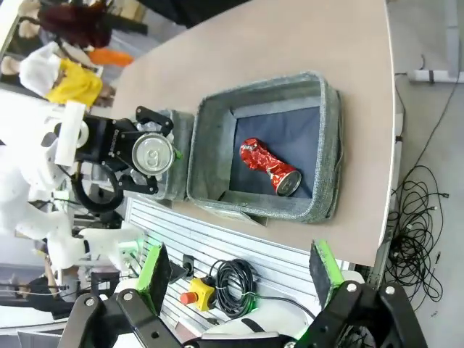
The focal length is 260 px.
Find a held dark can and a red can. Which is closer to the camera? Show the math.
Held dark can: pixel (153, 154), depth ≈ 34.3 cm
Red can: pixel (268, 165), depth ≈ 44.6 cm
Depths: 34.3 < 44.6
Answer: held dark can
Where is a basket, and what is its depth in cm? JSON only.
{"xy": [328, 145], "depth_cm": 35.3}
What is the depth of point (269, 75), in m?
0.531
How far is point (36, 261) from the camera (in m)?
4.106
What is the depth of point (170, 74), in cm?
82.8
